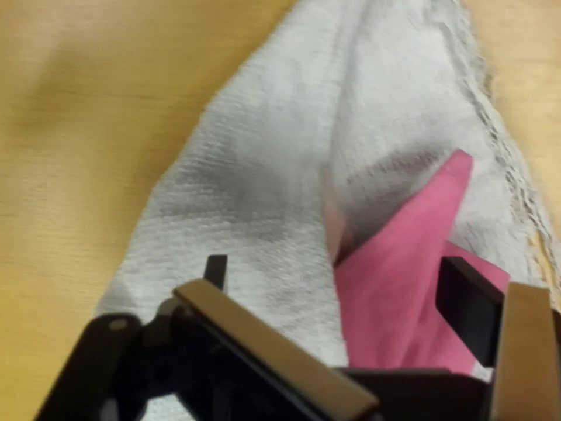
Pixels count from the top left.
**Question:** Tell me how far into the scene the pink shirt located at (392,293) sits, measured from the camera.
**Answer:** about 26.6 centimeters

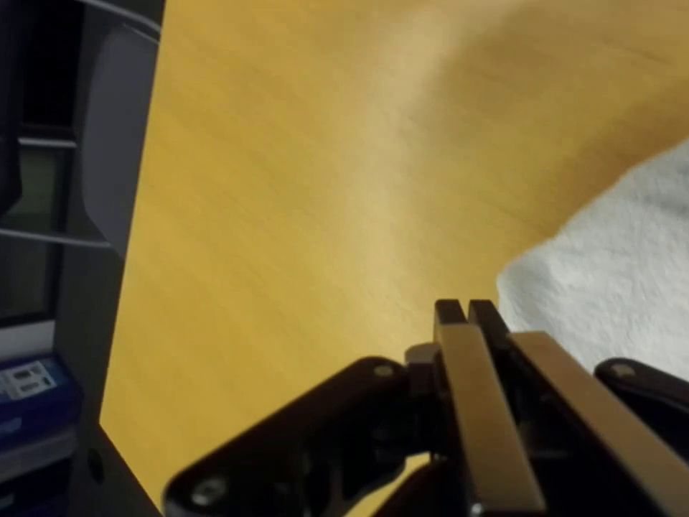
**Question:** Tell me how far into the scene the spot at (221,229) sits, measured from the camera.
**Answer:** about 58.8 centimeters

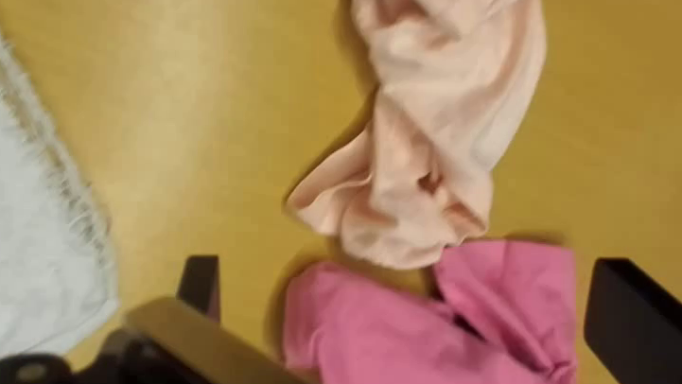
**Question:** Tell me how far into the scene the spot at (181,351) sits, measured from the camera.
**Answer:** about 10.7 centimeters

